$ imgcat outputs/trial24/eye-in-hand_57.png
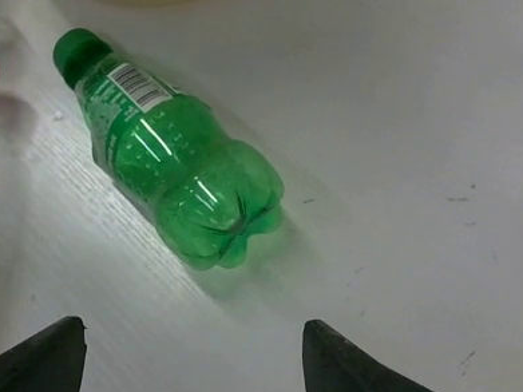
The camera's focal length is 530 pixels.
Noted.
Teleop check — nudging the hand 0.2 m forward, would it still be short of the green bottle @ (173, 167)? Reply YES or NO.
NO
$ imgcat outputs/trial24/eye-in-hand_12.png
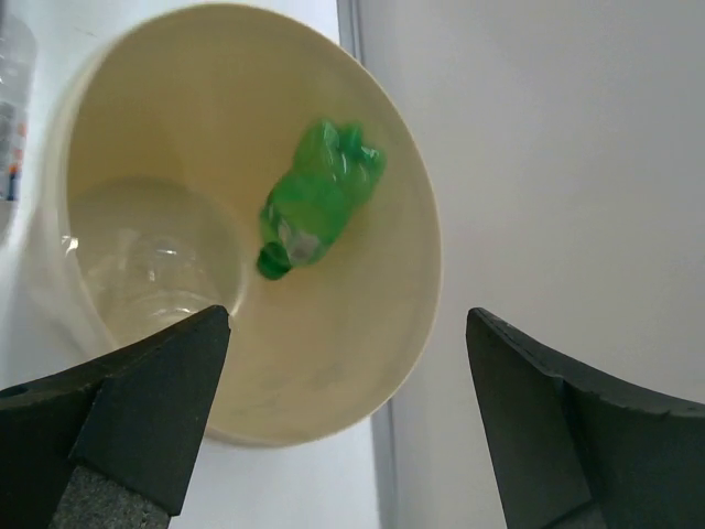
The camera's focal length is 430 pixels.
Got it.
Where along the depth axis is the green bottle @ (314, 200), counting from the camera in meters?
0.317
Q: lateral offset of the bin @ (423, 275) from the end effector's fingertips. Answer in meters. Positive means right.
0.050
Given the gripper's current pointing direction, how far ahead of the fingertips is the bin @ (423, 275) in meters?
0.116
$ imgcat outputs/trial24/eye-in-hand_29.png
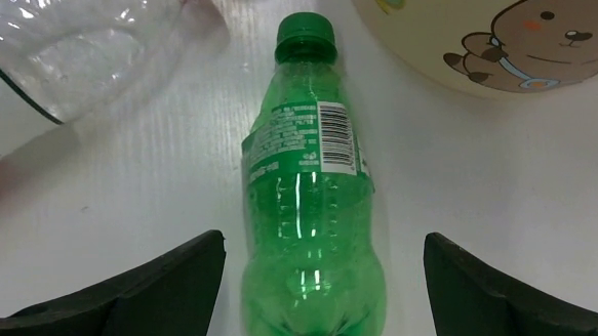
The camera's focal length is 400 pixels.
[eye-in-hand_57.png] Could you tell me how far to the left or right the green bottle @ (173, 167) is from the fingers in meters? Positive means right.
-0.012
